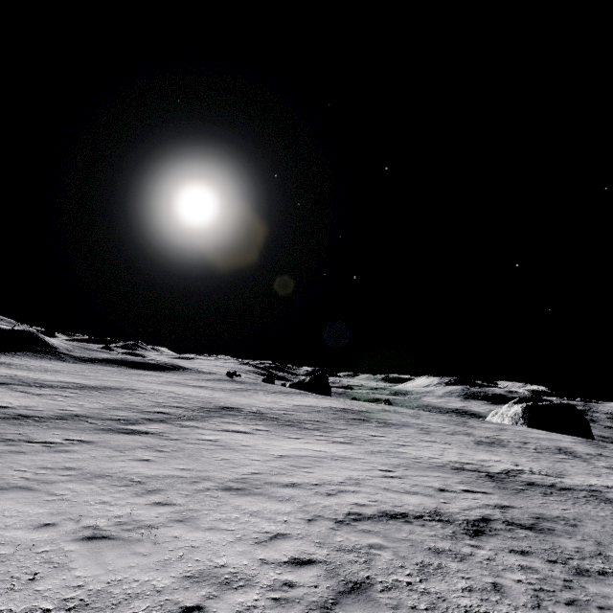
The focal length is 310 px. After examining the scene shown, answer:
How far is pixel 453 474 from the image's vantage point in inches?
595

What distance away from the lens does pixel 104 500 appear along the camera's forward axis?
7805 mm

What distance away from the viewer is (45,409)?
61.8 feet

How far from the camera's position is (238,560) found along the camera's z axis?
19.2 feet

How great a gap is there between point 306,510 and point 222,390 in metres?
41.0

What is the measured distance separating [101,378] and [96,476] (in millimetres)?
37509

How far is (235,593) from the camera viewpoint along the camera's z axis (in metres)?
4.95

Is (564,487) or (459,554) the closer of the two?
(459,554)

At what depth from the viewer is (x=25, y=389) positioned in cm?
2495

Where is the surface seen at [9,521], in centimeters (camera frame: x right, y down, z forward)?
(-612, 443, 631)

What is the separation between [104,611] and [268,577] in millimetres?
2516

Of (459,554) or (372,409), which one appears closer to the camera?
(459,554)

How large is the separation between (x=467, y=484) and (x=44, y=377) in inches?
1624

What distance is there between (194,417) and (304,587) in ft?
64.0

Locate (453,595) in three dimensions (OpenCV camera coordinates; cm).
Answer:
(270, 530, 562)

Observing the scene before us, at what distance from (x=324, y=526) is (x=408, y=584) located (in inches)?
98.4

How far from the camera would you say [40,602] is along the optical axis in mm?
4301

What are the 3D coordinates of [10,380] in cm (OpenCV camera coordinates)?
(-2750, 689, 2844)

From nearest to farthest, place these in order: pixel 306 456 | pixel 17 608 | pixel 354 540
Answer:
pixel 17 608, pixel 354 540, pixel 306 456

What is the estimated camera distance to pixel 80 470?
9.71 m

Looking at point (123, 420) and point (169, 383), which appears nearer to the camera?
point (123, 420)

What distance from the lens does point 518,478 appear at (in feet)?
53.0

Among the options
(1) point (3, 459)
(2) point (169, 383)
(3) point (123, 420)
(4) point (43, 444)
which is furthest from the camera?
(2) point (169, 383)
